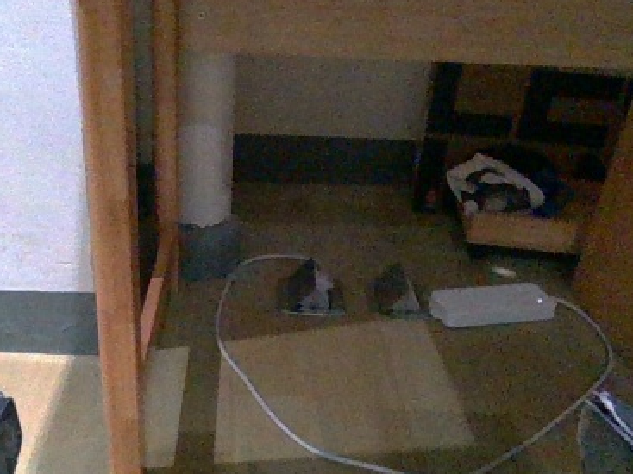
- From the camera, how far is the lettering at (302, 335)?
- Not found.
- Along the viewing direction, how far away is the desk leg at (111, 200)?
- Approximately 0.590 m.
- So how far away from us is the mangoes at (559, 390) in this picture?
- Not in view.
